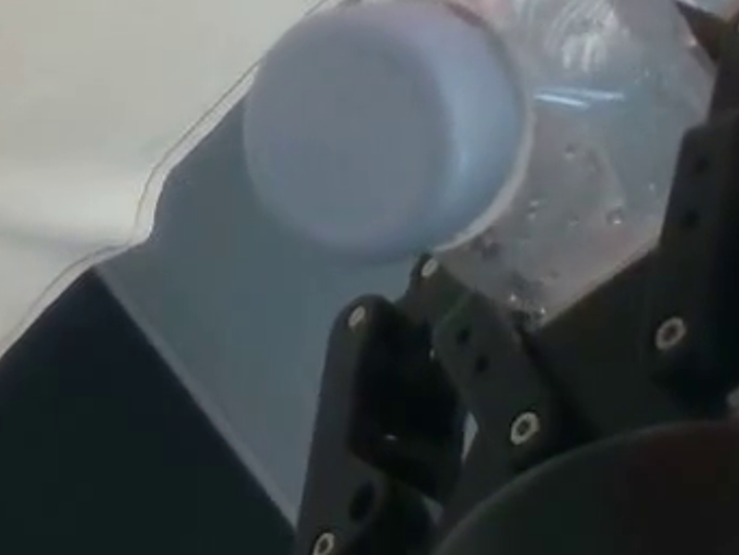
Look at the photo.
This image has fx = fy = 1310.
[INFO] the spot at (x=107, y=519) z distance from camera (centimetres): 132
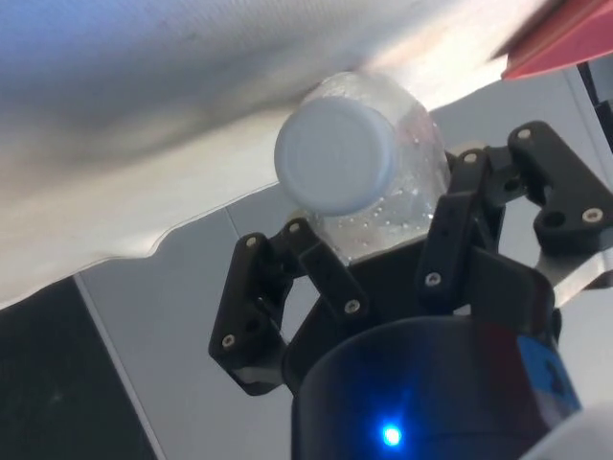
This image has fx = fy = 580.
[INFO] the spot at (x=497, y=82) z distance from camera (centimetres): 116
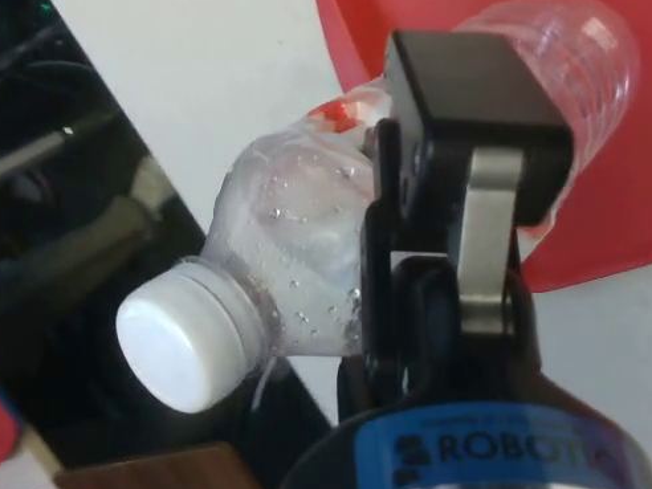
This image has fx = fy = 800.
[INFO] the spot at (x=45, y=43) z distance from camera (centimetres): 147
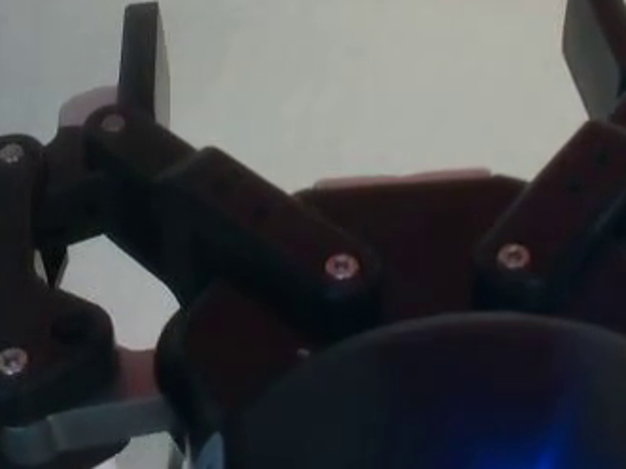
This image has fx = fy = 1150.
[INFO] the spot at (x=409, y=50) z distance from camera (centimetres): 43
